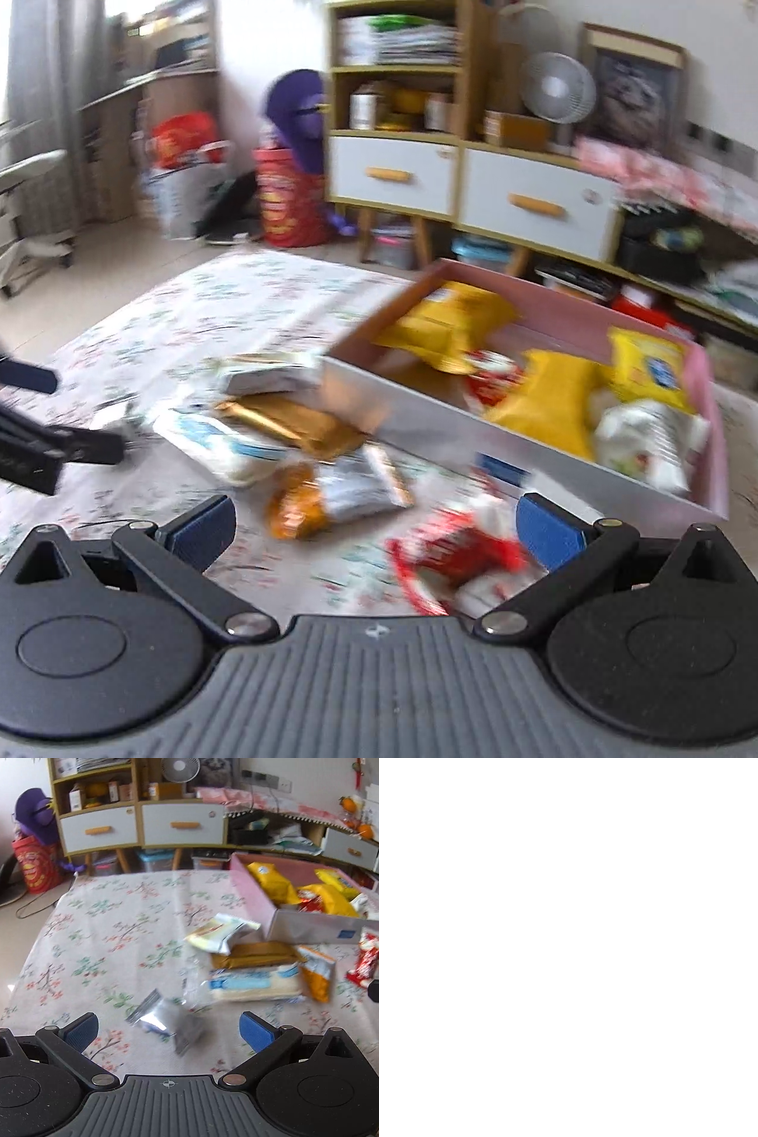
Estimate the camera's range to the cloth at column 97, row 921.
Answer:
0.294 m
Depth of the long white-blue pack at column 255, row 985 from the viewer?
Answer:
0.191 m
Give me the depth of the cream wrapper at column 222, row 936.
Answer:
0.230 m
Guess how far the orange bag at column 318, row 973 is from the lens.
Answer:
0.213 m
Need depth of the flat gold pack at column 255, row 954 from the camera.
Answer:
0.231 m
